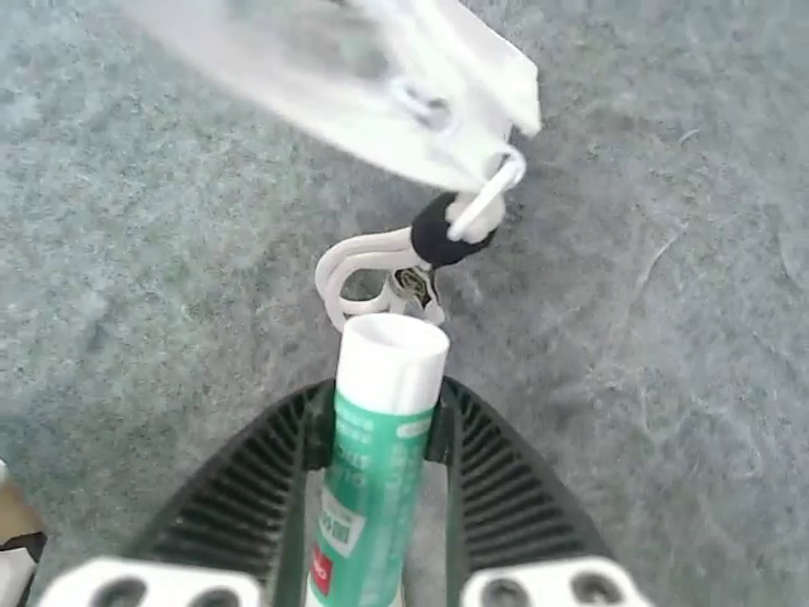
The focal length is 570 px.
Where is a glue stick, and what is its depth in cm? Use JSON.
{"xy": [392, 353], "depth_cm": 11.1}
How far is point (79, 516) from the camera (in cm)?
22.5
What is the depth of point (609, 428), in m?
0.24
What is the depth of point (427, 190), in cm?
26.4
